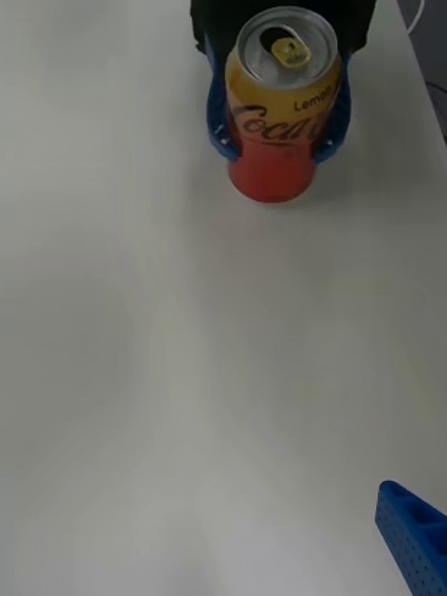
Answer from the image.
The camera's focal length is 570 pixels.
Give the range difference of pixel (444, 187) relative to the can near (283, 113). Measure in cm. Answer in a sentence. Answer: The distance from the camera to pixel (444, 187) minus the distance to the can near (283, 113) comes out to 11 cm.
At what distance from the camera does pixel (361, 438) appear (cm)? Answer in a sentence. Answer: Pixel (361, 438) is at a depth of 34 cm.
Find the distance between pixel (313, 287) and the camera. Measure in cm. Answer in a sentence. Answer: The z-distance from the camera to pixel (313, 287) is 38 cm.
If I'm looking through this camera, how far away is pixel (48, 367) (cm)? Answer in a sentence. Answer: The distance between the lens and pixel (48, 367) is 36 cm.
